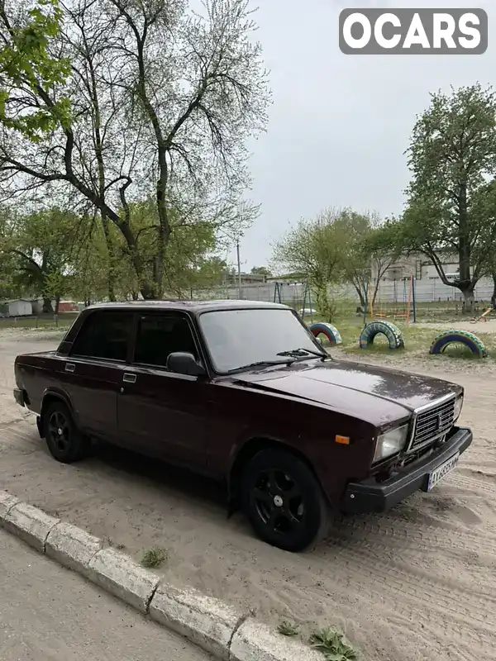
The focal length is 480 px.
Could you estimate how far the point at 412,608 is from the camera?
271 cm

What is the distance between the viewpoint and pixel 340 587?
289 cm

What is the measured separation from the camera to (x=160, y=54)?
18234 mm

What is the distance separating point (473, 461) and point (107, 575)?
374 centimetres

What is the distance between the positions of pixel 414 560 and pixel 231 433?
149cm

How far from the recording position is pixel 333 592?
2840 millimetres

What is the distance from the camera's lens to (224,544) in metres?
3.37

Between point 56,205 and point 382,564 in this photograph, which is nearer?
point 382,564

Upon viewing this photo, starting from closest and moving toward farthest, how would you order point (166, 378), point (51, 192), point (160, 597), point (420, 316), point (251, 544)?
1. point (160, 597)
2. point (251, 544)
3. point (166, 378)
4. point (51, 192)
5. point (420, 316)

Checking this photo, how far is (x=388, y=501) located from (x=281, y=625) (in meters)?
0.90

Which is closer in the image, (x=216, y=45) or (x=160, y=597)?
(x=160, y=597)

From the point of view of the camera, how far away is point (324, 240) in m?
23.4

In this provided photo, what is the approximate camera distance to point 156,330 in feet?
14.1

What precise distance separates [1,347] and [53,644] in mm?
19654

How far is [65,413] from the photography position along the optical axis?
5.11 metres

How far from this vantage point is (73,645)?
253 centimetres

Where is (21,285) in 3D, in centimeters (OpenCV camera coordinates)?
(-2214, -440, 4669)

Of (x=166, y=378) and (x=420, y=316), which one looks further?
(x=420, y=316)

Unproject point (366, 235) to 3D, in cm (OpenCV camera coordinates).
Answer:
(869, -694, 3506)

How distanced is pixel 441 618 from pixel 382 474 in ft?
2.65

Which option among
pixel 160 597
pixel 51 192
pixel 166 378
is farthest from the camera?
pixel 51 192

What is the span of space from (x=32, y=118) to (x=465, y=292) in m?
28.2

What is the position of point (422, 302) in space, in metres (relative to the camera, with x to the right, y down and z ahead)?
(15.37, -2.45, 42.25)
